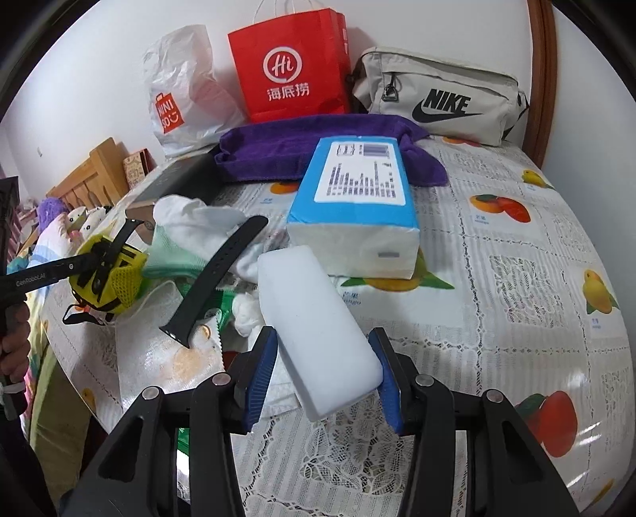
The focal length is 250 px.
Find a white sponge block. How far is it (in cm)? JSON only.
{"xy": [332, 365], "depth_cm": 9.0}
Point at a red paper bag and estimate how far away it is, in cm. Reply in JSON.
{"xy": [274, 65], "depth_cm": 36.3}
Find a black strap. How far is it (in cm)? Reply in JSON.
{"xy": [179, 325], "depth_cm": 14.7}
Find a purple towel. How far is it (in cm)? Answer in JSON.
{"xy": [288, 138], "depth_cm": 41.6}
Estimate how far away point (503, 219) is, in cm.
21.5
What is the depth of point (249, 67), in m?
0.37
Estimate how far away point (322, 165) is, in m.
0.20
